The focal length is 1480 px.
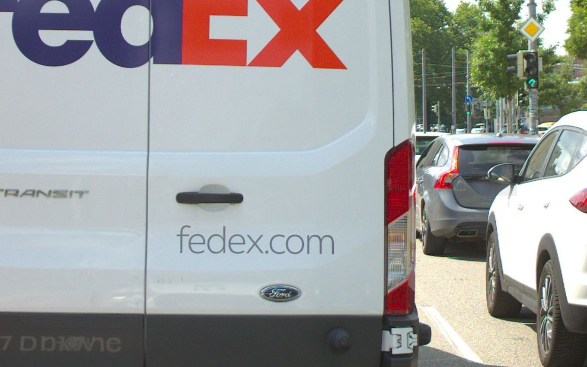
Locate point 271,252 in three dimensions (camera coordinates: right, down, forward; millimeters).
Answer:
(-79, 242, 5222)

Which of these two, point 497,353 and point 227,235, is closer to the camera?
point 227,235

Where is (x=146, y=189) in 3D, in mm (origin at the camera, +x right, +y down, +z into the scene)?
(-521, 22, 5249)

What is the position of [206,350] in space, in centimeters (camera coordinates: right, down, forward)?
(-31, 58, 524)

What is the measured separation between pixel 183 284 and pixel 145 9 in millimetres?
984

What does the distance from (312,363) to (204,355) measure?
384 millimetres

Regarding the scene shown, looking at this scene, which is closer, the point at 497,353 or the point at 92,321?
the point at 92,321

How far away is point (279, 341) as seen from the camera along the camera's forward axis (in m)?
5.17

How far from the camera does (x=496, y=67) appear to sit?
41.0 m

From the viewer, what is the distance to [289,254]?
523 cm

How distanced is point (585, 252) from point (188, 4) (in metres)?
4.28

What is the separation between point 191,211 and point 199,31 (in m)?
0.64

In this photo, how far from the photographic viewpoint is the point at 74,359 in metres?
5.23

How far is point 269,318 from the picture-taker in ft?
17.1

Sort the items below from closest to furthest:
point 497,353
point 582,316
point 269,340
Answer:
point 269,340, point 582,316, point 497,353

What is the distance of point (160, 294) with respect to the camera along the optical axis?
5203 mm

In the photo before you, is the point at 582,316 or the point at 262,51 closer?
the point at 262,51

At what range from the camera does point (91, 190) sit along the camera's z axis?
526 centimetres

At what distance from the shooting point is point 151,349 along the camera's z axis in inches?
204

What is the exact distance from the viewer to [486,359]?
9.99 metres

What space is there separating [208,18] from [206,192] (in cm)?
62

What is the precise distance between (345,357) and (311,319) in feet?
0.60

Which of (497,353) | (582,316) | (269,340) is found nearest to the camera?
(269,340)
